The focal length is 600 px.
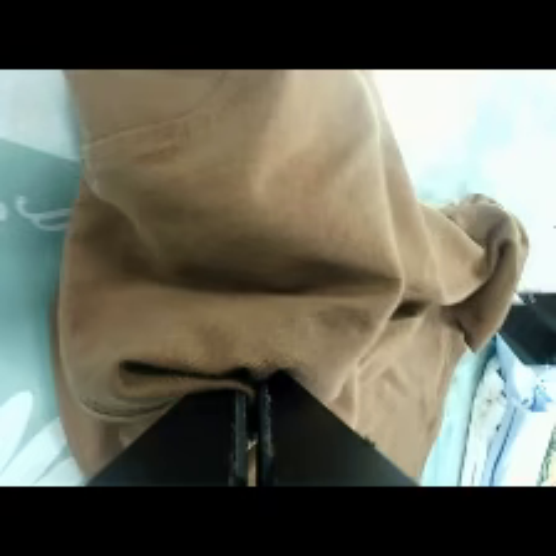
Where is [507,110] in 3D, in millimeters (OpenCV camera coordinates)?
(233, -167, 560)

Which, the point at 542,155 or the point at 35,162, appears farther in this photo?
the point at 542,155

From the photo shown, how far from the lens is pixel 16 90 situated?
0.574ft

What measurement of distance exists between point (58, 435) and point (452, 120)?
37.4cm

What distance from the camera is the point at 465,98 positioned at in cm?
46.8

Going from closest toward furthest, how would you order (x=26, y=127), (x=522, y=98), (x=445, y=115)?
(x=26, y=127), (x=445, y=115), (x=522, y=98)

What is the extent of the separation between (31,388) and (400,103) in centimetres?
28.8

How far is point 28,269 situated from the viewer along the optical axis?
18.9 centimetres

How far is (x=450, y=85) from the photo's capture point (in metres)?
0.44

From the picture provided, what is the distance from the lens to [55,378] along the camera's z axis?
0.20 metres

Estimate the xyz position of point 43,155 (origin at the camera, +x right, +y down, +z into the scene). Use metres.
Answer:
(-0.067, -0.041, 0.186)

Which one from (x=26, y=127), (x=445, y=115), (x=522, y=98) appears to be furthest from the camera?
(x=522, y=98)

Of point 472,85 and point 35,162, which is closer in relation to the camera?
point 35,162

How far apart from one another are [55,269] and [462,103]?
1.237 feet

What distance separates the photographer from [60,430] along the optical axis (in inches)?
8.24

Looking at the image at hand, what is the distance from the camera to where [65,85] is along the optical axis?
0.19 metres

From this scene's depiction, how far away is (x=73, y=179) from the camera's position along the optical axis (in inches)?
7.74

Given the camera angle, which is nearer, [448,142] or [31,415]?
[31,415]

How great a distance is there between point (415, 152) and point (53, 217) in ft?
0.94

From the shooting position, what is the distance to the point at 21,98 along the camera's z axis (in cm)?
17.7

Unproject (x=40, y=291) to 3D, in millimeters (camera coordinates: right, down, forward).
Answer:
(-71, 1, 194)

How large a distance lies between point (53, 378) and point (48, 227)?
5.2 cm

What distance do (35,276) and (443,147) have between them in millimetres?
346
